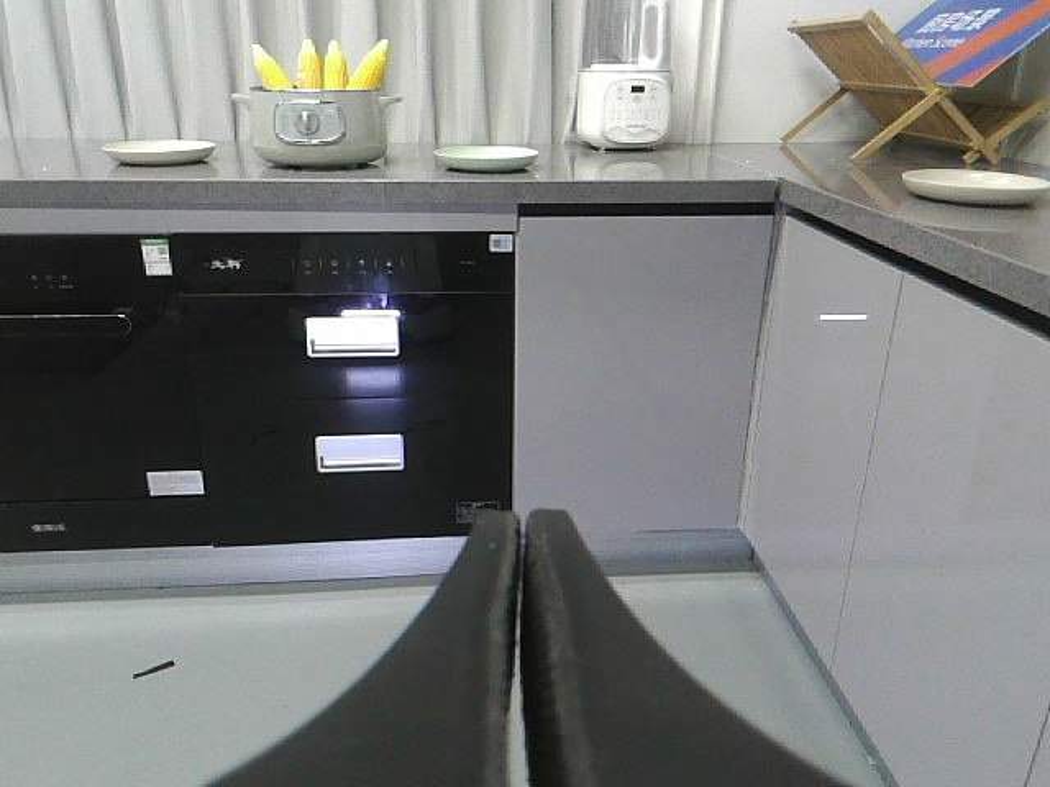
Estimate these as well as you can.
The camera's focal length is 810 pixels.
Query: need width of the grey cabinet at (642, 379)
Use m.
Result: Close to 0.459 meters.
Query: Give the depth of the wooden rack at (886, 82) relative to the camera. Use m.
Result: The depth is 1.693 meters.
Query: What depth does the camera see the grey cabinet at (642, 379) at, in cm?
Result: Roughly 156.8 centimeters from the viewpoint.
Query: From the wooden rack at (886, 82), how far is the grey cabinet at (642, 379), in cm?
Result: It comes to 80.8 centimeters.
